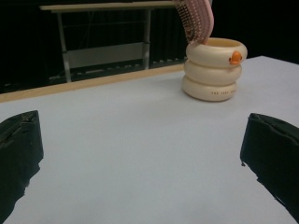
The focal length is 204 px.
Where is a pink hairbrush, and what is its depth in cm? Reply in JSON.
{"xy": [196, 17], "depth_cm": 33.3}
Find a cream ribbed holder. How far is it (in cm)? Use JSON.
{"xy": [215, 70], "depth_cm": 34.6}
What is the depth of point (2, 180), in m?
0.06
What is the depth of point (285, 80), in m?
0.46
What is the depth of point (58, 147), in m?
0.27
